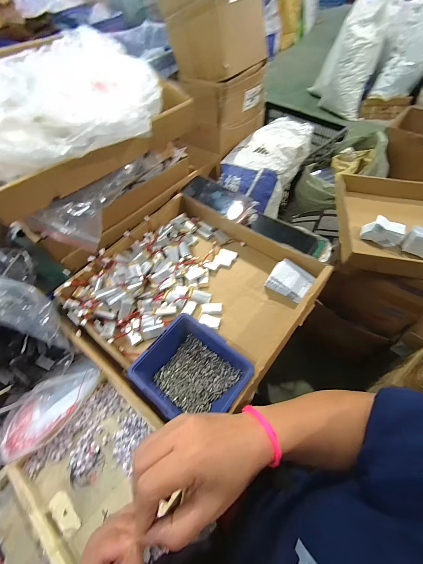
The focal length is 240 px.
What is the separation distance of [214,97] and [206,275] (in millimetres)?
954

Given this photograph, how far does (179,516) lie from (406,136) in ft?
5.617

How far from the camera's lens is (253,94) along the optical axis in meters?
1.176

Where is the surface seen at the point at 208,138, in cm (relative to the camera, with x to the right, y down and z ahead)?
(-1.6, -72.2, 121.3)

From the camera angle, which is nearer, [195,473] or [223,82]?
[195,473]

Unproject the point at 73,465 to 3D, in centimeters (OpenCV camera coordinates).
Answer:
(-18.8, 25.1, 33.0)

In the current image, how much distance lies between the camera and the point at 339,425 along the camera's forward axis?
24.6cm

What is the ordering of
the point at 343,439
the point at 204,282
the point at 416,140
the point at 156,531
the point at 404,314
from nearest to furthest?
1. the point at 156,531
2. the point at 343,439
3. the point at 204,282
4. the point at 404,314
5. the point at 416,140

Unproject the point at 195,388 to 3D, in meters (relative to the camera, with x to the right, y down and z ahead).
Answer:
(-0.024, 0.162, 0.366)

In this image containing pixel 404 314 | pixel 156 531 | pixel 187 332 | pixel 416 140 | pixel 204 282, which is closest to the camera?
pixel 156 531

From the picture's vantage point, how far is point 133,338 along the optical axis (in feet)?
1.399

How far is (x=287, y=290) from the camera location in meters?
0.438

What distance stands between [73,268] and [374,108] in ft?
9.238

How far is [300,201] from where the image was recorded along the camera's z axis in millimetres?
1353

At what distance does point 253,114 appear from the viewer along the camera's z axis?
1.254 meters

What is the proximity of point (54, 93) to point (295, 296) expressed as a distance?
1.654ft

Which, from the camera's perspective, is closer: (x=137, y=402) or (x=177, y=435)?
(x=177, y=435)

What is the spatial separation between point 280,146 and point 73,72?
3.096 feet

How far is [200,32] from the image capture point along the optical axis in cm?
96.3

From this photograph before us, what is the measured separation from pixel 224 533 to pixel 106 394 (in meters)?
0.255

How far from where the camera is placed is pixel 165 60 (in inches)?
42.49

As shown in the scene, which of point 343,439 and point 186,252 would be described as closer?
point 343,439

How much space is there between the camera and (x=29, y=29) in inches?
61.82
